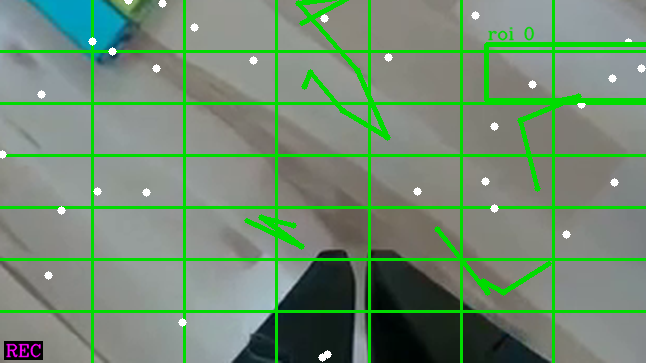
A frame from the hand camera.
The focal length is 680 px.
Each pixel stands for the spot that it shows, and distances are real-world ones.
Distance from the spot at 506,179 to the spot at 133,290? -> 17.5 cm.
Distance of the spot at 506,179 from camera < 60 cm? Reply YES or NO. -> YES.
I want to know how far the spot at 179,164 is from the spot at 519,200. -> 15.2 cm.
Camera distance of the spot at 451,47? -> 30.0 cm.
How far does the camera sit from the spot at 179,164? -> 31.4 cm.
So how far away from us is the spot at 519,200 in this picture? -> 29.2 cm.
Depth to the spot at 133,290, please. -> 31.4 cm.
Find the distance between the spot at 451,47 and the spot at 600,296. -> 12.3 cm.
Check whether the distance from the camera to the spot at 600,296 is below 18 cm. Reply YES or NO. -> NO.
